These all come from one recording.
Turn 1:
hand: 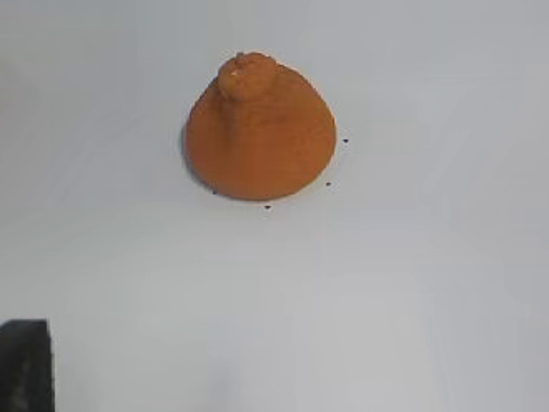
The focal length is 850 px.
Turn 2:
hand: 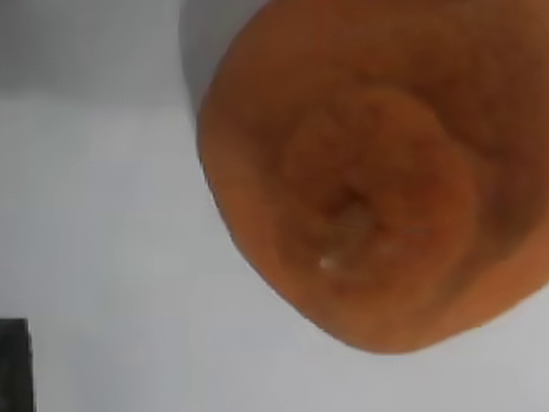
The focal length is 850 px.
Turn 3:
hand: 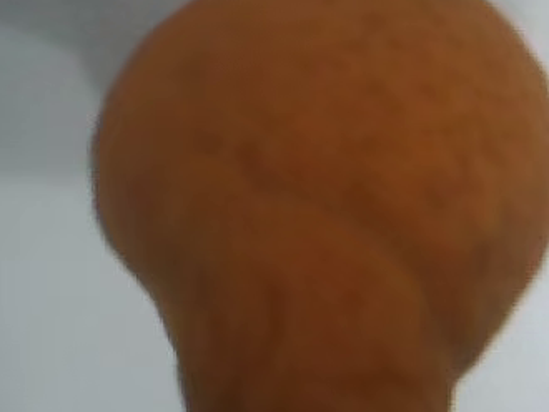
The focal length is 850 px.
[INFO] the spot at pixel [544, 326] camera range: 33 cm.
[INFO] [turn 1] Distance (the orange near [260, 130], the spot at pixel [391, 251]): 11 cm.
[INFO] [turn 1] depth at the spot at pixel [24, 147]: 61 cm.
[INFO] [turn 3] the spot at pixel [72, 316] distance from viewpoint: 34 cm.
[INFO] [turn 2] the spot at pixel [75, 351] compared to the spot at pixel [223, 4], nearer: The spot at pixel [223, 4].
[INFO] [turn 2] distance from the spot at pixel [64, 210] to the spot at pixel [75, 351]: 4 cm.
